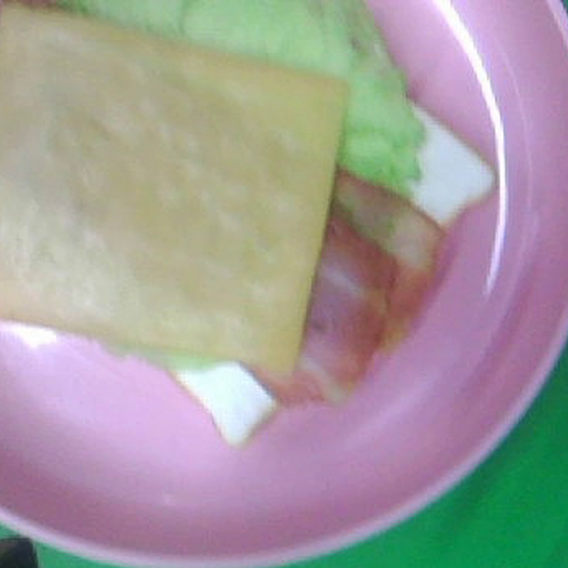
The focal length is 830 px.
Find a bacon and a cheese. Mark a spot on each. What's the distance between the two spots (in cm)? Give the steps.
Bacon: pixel (375, 272), depth ~ 22.3 cm
Cheese: pixel (154, 181), depth ~ 22.3 cm
Offset across the image ~ 6.4 cm
Depth offset = 22.3 - 22.3 = 0.0 cm
Straight-line distance = sqrt(offset across the image**2 + depth offset**2) = sqrt(6.4**2 + 0.0**2) = 6.4 cm
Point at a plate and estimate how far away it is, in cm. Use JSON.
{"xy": [67, 439], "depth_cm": 24.3}
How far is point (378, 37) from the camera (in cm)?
22.3
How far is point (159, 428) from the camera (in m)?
0.249
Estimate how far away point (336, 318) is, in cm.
22.4
